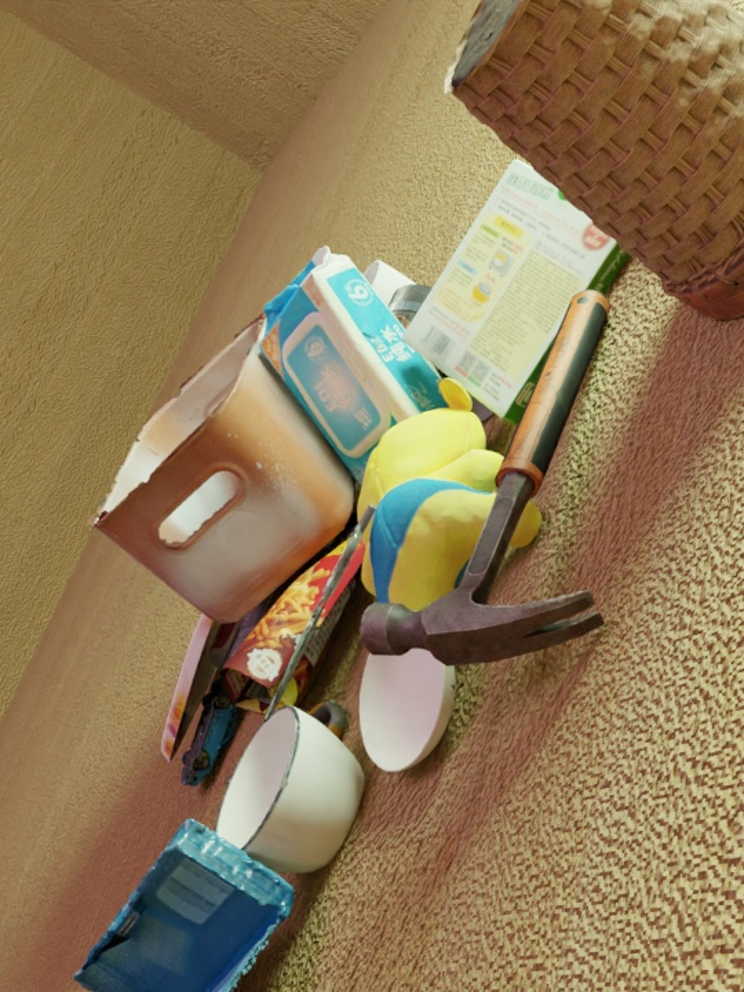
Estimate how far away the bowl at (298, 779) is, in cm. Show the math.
Opposite edges: (329, 729), (256, 860)
Physical size ≈ 10.5 cm
Size in pixels = √((329 − 256)² + (860 − 729)²) = 150 px
Focal length ≈ 1260 px
Depth = focal length × physical size / size in pixels = 1260 × 10.5 / 150 = 88.2 cm
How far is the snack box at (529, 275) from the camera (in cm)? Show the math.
Opposite edges: (573, 204), (454, 380)
Physical size ≈ 16.2 cm
Size in pixels = √((573 − 454)² + (380 − 204)²) = 212 px
Depth = focal length × physical size / size in pixels = 1260 × 16.2 / 212 = 96.3 cm
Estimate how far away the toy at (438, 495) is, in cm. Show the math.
Opposite edges: (450, 380), (397, 604)
Physical size ≈ 16.7 cm
Size in pixels = √((450 − 397)² + (604 − 380)²) = 230 px
Depth = focal length × physical size / size in pixels = 1260 × 16.7 / 230 = 91.5 cm
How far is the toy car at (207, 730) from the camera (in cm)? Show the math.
Opposite edges: (223, 676), (182, 784)
Physical size ≈ 11.1 cm
Size in pixels = √((223 − 182)² + (784 − 676)²) = 116 px
Depth = focal length × physical size / size in pixels = 1260 × 11.1 / 116 = 120.6 cm
